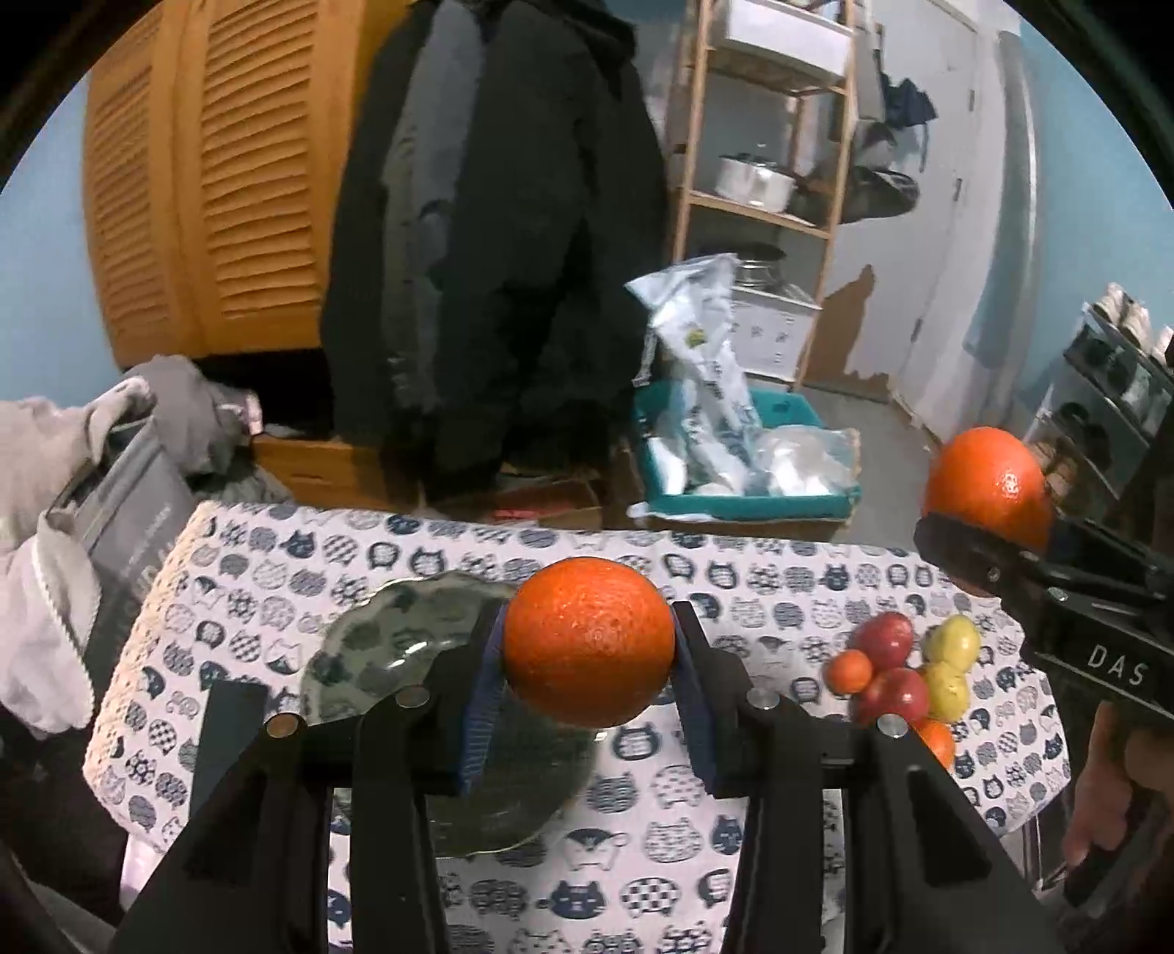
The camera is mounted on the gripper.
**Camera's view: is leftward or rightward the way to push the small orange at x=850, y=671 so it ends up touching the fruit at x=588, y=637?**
Leftward.

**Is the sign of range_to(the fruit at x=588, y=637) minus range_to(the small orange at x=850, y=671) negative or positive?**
Negative.

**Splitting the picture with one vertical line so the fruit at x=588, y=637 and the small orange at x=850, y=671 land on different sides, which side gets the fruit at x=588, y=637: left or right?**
Left.

